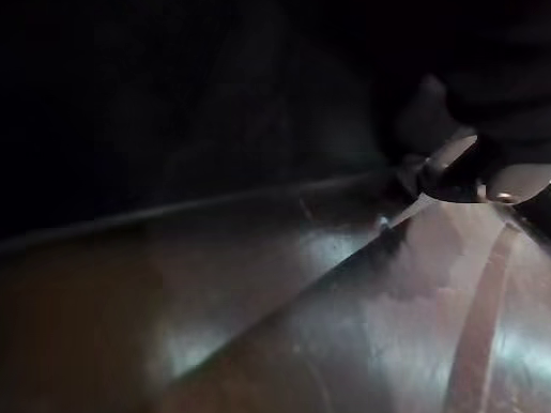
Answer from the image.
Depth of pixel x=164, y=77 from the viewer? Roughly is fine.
The camera sees pixel x=164, y=77 at a depth of 7 centimeters.
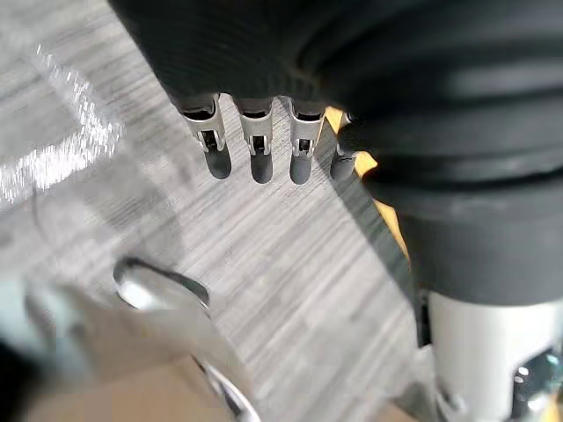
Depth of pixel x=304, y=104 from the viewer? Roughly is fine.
The camera sees pixel x=304, y=104 at a depth of 13 centimeters.
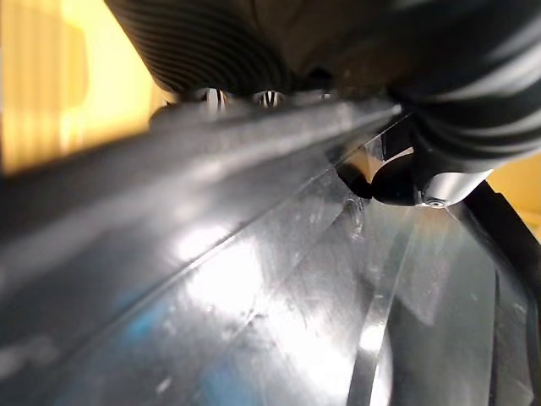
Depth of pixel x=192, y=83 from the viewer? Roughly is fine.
The camera sees pixel x=192, y=83 at a depth of 7 centimeters.
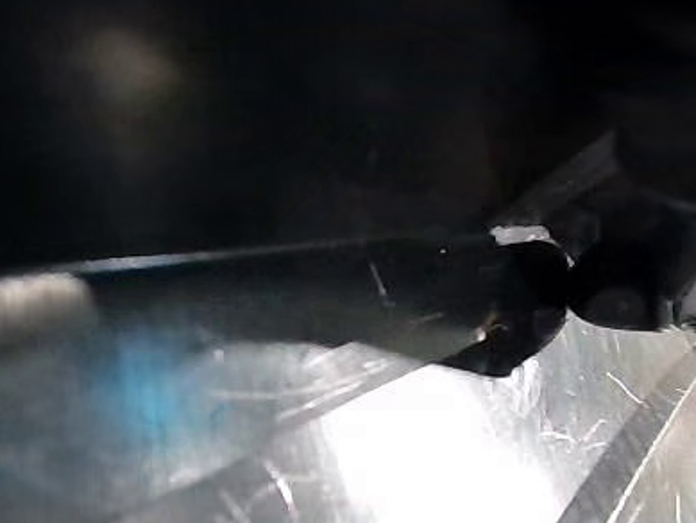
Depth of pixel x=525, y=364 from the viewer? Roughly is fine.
The camera sees pixel x=525, y=364 at a depth of 15 centimeters.
